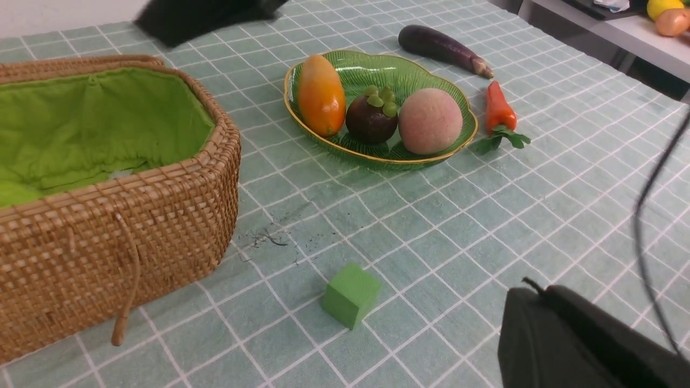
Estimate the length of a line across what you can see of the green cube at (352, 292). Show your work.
Physical span ~ 5.1 cm
Opposite edges: (333, 317), (368, 272)
Apparent span = sqrt((368 - 333)**2 + (317 - 272)**2) = 57 px
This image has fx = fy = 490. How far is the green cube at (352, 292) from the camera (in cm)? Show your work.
Depth = focal length * physical span / apparent span = 490 * 5.1 / 57 = 43.8 cm
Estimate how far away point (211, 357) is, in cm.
38.9
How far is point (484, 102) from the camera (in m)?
0.79
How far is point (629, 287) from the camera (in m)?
0.54
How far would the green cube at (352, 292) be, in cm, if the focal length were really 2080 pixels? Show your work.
Depth = focal length * physical span / apparent span = 2080 * 5.1 / 57 = 186.1 cm
